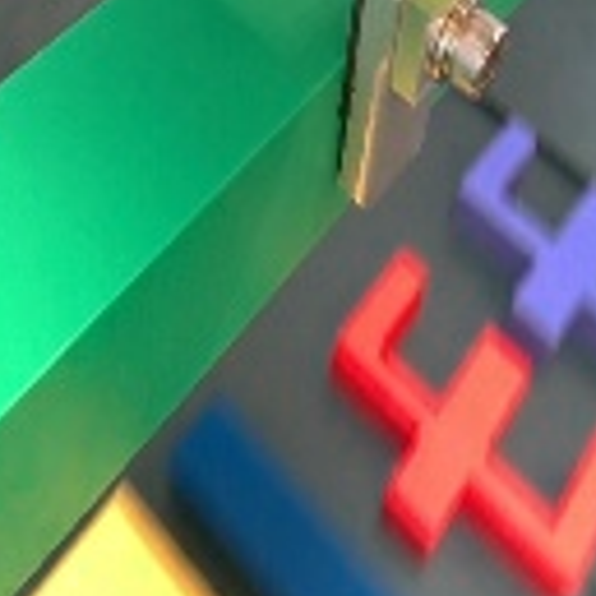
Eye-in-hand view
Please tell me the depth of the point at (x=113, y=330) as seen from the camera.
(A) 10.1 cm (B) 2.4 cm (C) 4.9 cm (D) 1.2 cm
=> A
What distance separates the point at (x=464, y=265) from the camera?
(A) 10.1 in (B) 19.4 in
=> B
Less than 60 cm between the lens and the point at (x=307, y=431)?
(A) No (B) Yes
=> B
